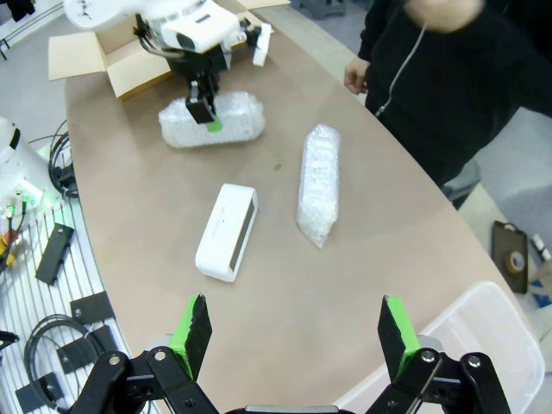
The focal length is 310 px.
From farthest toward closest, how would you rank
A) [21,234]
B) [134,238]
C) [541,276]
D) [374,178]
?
[541,276] → [21,234] → [374,178] → [134,238]

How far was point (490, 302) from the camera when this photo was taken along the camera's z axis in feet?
1.18

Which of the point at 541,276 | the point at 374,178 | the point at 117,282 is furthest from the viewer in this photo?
the point at 541,276

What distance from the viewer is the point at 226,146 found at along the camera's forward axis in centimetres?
57.2

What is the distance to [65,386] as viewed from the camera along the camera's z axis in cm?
48.7

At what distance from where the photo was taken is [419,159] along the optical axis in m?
0.65

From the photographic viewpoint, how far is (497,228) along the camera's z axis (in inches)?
58.66

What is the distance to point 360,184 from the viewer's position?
538mm

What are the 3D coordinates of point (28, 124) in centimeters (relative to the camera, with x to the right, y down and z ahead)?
(-192.0, -69.3, 182.1)

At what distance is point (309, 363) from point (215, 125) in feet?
1.29

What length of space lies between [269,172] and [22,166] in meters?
0.61

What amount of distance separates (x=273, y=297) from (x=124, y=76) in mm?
493

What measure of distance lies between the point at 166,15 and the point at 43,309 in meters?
0.67

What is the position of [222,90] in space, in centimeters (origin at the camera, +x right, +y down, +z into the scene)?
(-11.6, -26.9, 64.0)

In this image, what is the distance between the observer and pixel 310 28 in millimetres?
2212

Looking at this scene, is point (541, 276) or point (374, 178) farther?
point (541, 276)

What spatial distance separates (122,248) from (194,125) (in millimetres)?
241

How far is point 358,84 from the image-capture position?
29.65 inches

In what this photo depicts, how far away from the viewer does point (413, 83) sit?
0.54 m

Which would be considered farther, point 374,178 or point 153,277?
point 374,178

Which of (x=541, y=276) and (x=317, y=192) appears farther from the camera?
(x=541, y=276)

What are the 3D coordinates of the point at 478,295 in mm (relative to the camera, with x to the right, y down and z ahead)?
(280, 113, 362)

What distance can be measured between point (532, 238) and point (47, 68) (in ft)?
13.39
